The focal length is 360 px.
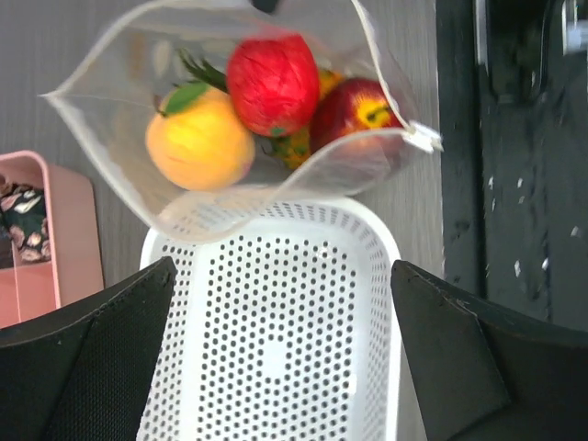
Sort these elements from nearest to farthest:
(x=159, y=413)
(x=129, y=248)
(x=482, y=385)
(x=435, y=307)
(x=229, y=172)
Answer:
(x=482, y=385)
(x=435, y=307)
(x=229, y=172)
(x=159, y=413)
(x=129, y=248)

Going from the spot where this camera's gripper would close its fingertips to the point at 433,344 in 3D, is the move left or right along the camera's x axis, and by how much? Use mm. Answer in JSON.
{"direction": "right", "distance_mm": 45}

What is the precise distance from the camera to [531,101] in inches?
14.70

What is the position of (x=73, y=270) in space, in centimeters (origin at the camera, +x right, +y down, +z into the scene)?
(-23.5, 5.1, 37.8)

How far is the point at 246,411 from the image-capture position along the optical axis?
40.2cm

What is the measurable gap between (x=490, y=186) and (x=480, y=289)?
0.361 feet

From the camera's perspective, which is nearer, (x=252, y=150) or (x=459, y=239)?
(x=252, y=150)

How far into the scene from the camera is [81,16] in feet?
1.52

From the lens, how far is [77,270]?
15.23 inches

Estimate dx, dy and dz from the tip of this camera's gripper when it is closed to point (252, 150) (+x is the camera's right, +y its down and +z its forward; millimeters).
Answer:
(-30, -74, 129)

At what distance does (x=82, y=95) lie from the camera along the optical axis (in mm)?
206

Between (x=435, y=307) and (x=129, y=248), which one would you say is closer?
(x=435, y=307)

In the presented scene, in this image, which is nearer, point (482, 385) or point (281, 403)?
point (482, 385)

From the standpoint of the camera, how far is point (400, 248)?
389 millimetres

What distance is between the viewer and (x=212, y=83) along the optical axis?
0.26m

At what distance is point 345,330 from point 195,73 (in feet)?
0.94

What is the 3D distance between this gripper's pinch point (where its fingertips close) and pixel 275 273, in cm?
26.0

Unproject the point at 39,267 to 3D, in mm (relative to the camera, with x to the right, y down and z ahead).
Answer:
(-282, 50, 393)

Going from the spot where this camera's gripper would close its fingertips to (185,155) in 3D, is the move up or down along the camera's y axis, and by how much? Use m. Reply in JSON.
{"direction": "up", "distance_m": 0.064}

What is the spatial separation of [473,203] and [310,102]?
0.25 metres

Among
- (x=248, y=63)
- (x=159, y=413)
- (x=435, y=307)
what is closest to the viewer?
(x=435, y=307)

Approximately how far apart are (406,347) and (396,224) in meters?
0.27

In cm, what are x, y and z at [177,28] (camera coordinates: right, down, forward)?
(-7.2, -12.0, 22.0)

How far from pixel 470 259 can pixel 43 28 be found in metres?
0.60

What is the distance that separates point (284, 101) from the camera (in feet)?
0.77

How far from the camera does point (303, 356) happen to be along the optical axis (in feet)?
1.28

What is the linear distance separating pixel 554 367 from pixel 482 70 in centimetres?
41.0
